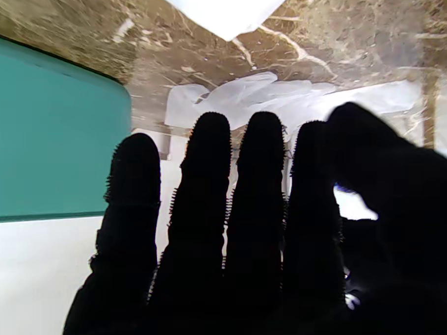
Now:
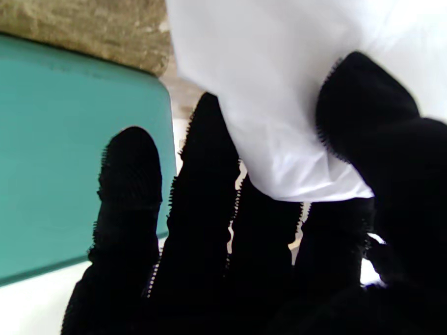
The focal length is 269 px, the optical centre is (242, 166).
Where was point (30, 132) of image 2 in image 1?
[2, 108]
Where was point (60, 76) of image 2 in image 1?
[33, 70]
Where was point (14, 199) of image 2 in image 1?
out of view
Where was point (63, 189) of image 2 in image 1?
[22, 156]
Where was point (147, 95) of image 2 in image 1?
[109, 95]
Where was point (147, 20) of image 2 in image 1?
[103, 33]
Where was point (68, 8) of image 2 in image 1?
[43, 19]
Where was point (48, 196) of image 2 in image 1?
[9, 160]
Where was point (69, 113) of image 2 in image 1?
[37, 99]
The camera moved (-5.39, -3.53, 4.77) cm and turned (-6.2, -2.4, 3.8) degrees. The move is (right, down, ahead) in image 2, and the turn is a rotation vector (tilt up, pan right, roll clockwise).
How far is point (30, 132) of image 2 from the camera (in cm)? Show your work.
In image 1: (2, 108)
Lens distortion: small
Without the rotation = (2, 108) rotated by (6.2, 2.4, -3.8) degrees = (12, 95)
Disparity in y = 95 − 132 = -37 px
Pixels from centre = 95 − 166 = -71 px
Depth = (focal length × move down − pixels from centre × move ahead) / disparity = (269 × (-3.53) − (-71) × 4.77) / (-37) = (-949.57 − (-338.67)) / (-37) = -610.9 / (-37) = 16.5 cm
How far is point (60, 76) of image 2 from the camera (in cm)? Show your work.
In image 1: (33, 70)
Lens distortion: small
Without the rotation = (33, 70) rotated by (6.2, 2.4, -3.8) degrees = (35, 54)
Disparity in x = 35 − 60 = -25 px
Pixels from centre = 35 − 242 = -207 px
Depth = (focal length × move right − pixels from centre × move ahead) / disparity = (269 × (-5.39) − (-207) × 4.77) / (-25) = (-1449.91 − (-987.39)) / (-25) = -462.52 / (-25) = 18.5 cm
